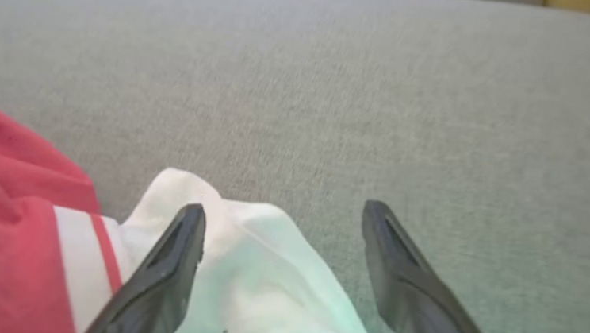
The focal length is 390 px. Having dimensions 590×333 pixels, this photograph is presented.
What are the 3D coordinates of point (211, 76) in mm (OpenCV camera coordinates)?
(-48, -51, 222)

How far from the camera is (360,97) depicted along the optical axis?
0.685 ft

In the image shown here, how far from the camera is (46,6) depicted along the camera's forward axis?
295 mm

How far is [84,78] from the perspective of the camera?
22.5cm

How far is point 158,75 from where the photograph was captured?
0.737 ft

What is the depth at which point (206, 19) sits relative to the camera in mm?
272

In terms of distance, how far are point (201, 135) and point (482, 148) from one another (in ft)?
0.438

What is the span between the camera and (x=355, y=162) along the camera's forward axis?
17.8 centimetres

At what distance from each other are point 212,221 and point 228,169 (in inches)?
1.73

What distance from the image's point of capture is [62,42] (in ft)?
0.830

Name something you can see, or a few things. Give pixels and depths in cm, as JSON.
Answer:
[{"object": "white panel", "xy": [246, 311], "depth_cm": 12.6}]

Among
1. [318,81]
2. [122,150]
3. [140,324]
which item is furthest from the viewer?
[318,81]

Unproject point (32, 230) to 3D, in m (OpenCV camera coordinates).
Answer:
(-0.076, 0.018, 0.108)

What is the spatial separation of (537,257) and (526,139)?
6.4 centimetres

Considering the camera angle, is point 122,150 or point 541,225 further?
point 122,150

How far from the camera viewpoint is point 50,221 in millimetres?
112

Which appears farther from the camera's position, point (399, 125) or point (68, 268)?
point (399, 125)

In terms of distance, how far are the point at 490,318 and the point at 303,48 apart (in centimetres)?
17.6
